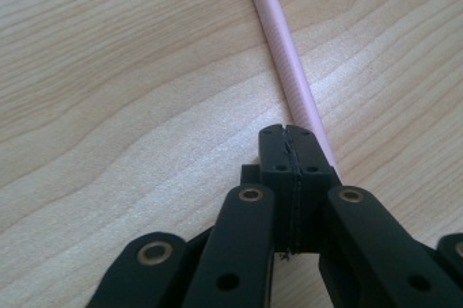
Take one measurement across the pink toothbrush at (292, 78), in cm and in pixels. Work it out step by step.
Physical span ≈ 1.1 cm
Edge pixels: (280, 83), (304, 75)
Apparent span = sqrt((304 - 280)^2 + (83 - 75)^2) = 25 px
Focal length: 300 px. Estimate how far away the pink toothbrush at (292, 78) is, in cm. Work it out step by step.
Depth = focal length * physical span / apparent span = 300 * 1.1 / 25 = 13.2 cm
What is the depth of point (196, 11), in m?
0.13
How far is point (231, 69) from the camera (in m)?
0.12
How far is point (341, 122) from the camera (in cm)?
12.5
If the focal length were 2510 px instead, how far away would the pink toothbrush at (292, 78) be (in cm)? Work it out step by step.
Depth = focal length * physical span / apparent span = 2510 * 1.1 / 25 = 110.4 cm
